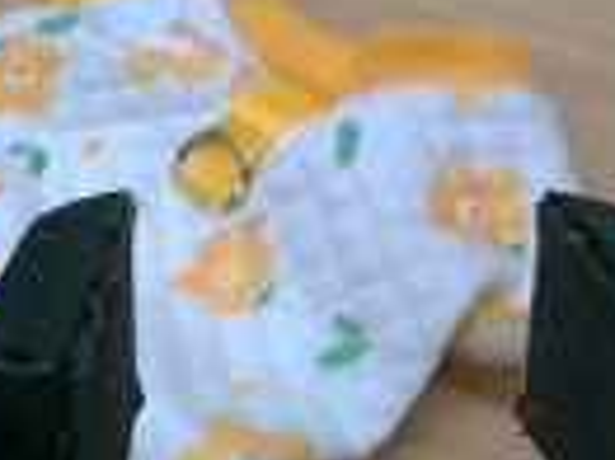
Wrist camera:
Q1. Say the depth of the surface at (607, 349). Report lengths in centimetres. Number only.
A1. 8.5

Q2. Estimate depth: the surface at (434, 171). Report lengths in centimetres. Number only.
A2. 24.9

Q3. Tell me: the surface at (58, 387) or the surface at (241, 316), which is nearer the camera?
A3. surface at (58, 387)

